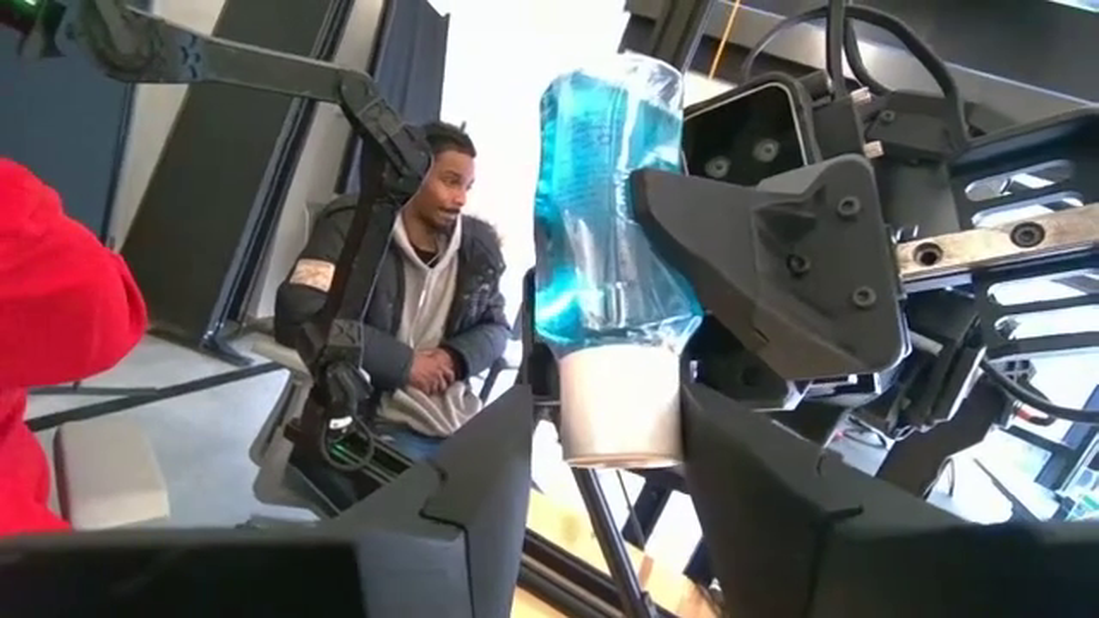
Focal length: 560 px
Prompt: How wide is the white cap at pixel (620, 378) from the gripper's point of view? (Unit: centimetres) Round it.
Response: I'd estimate 2 centimetres.

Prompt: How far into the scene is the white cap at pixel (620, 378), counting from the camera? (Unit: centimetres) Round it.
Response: Depth: 10 centimetres.

